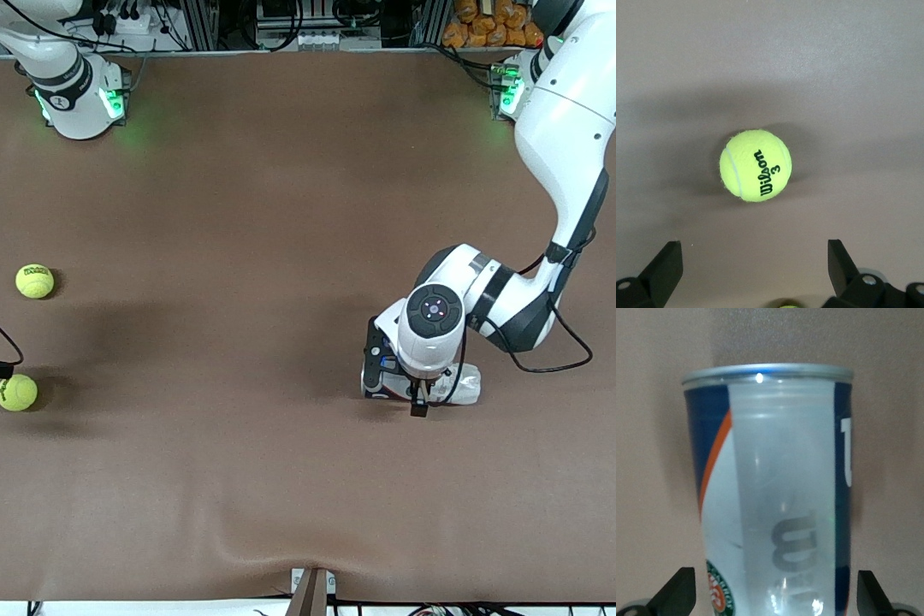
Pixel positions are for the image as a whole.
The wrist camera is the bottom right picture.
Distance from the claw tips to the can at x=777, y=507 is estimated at 7.9cm.
